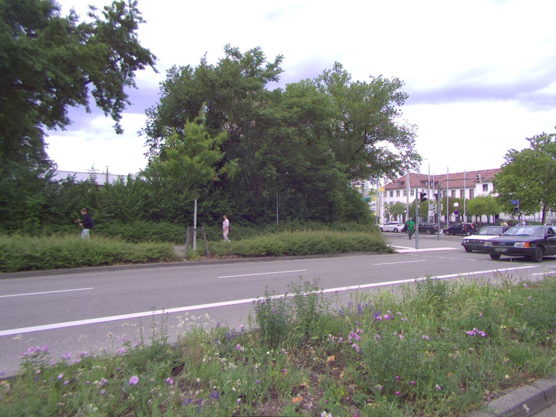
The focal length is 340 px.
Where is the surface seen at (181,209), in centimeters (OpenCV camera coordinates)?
(-545, 4, 1916)

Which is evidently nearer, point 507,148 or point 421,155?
point 421,155

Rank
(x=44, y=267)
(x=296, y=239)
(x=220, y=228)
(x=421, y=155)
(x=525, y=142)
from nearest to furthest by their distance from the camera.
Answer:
1. (x=44, y=267)
2. (x=296, y=239)
3. (x=220, y=228)
4. (x=421, y=155)
5. (x=525, y=142)

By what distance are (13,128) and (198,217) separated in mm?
11777

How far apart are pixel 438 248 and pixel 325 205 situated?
9.77 m

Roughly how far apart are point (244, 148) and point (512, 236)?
14129 mm

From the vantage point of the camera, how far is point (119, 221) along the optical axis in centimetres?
1735

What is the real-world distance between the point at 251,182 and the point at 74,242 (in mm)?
16299

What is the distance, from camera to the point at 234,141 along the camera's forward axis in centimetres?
2171

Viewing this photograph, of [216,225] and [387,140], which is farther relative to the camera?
[387,140]

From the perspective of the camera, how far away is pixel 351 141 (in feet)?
95.5

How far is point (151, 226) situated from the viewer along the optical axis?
17829mm

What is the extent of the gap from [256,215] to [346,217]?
8209mm

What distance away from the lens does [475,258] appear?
13.3 m

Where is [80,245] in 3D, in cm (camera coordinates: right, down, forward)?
(-621, 111, 1052)

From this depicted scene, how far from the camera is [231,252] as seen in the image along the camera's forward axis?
1342cm

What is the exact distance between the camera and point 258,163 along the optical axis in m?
26.1

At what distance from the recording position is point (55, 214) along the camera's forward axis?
15796 millimetres

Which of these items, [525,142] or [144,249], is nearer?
[144,249]

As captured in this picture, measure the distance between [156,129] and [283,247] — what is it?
404 inches

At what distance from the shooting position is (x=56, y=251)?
10.0 metres

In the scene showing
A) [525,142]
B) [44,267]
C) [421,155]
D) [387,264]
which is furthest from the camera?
[525,142]

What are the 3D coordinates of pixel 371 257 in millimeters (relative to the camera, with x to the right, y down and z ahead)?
(3694, 1866, 13739)
